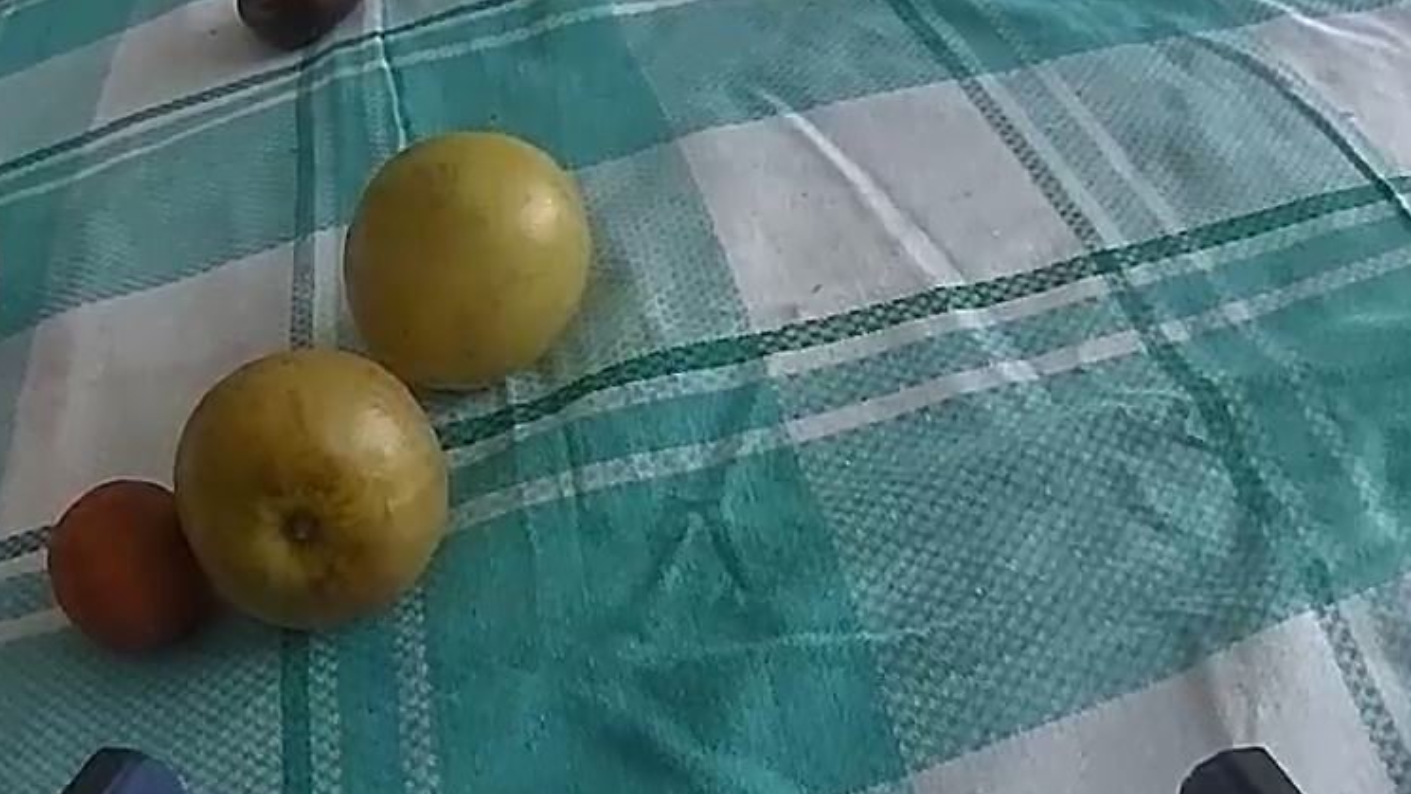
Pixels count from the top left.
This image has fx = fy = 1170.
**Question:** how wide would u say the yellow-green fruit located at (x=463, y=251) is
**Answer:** 4.9 centimetres.

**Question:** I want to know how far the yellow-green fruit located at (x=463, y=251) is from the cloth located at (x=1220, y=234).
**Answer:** 16.4 centimetres.

